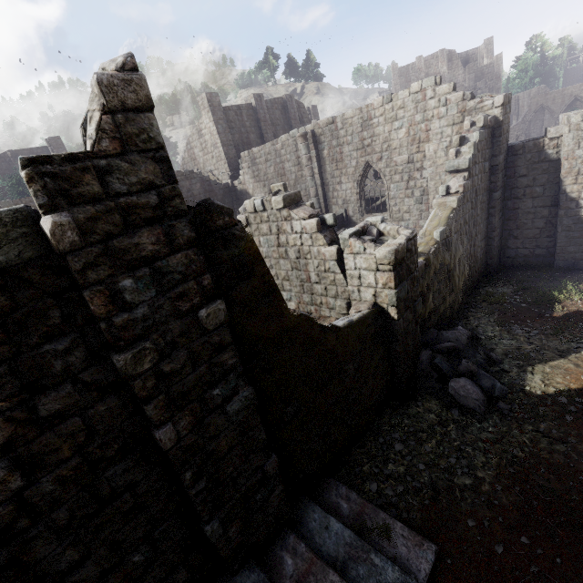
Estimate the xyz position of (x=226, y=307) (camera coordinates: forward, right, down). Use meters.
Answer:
(4.25, -0.95, 0.23)

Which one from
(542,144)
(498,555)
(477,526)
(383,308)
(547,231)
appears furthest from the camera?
(547,231)

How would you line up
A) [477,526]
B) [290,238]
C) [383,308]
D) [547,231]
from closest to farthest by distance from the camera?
[477,526]
[383,308]
[290,238]
[547,231]

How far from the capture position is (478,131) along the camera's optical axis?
10969 millimetres

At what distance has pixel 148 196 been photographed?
3084mm

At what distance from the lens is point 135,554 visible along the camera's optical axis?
12.2 feet

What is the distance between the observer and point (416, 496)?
580 centimetres

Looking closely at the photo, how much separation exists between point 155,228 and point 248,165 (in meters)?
22.2

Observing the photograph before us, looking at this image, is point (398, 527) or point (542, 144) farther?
point (542, 144)

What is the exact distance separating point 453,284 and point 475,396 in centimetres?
465

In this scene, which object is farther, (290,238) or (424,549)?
(290,238)

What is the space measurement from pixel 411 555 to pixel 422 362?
470 centimetres

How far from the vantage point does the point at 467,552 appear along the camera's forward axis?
4.83m

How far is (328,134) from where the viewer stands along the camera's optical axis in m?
17.4

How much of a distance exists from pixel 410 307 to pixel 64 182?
7.37 m

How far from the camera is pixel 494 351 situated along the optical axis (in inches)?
363

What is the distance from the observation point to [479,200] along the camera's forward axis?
39.7 feet

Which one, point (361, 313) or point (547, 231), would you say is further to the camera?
point (547, 231)

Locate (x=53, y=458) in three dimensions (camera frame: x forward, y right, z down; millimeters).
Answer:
(3021, -2469, 1733)

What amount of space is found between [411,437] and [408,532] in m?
2.15

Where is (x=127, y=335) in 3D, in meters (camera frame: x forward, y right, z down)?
(3.08, -1.73, 0.47)

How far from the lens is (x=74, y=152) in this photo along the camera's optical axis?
262 cm

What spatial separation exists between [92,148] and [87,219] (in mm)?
650
